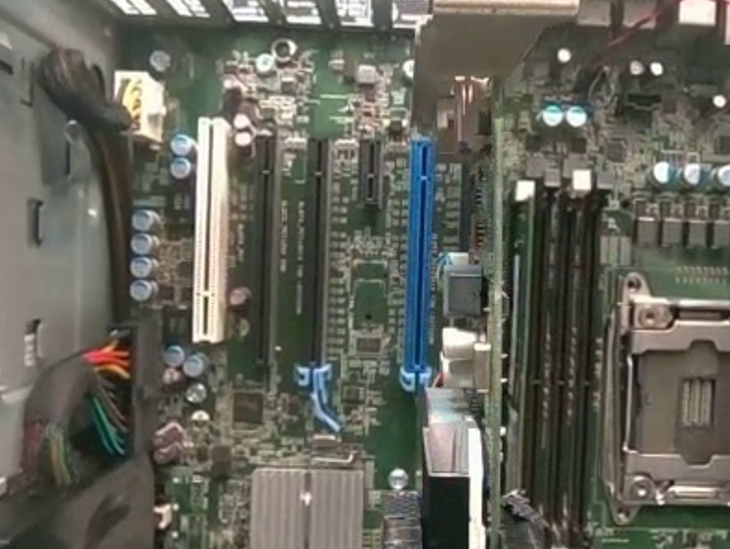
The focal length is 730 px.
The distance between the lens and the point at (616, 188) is 28.9 centimetres.
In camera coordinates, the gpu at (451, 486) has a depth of 12.5 centimetres.
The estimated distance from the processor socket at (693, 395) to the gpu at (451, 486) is 20.1 centimetres.
